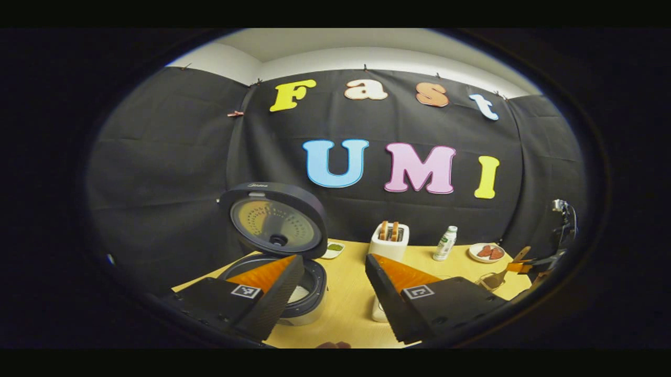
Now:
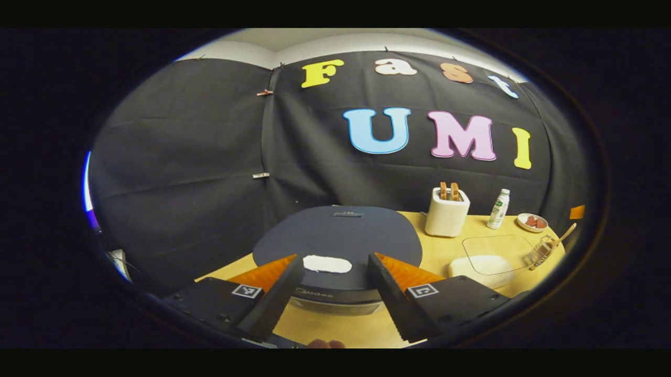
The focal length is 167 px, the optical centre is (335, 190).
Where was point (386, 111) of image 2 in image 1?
[344, 143]
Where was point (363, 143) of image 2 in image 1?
[318, 176]
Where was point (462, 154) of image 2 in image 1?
[416, 188]
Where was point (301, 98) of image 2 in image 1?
[267, 122]
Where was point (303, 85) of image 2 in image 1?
[271, 108]
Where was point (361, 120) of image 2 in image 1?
[319, 152]
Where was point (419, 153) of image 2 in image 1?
[371, 188]
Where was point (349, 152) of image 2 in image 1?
[306, 184]
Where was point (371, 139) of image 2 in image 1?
[327, 172]
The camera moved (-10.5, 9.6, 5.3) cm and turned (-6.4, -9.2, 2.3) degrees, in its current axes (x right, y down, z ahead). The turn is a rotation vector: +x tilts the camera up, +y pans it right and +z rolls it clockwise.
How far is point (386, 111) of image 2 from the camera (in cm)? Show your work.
Match in image 1: (344, 143)
Lens distortion: too large to triangulate
Depth ≈ 74.3 cm
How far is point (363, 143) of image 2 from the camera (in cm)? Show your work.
Match in image 1: (318, 176)
Lens distortion: too large to triangulate
Depth ≈ 85.4 cm
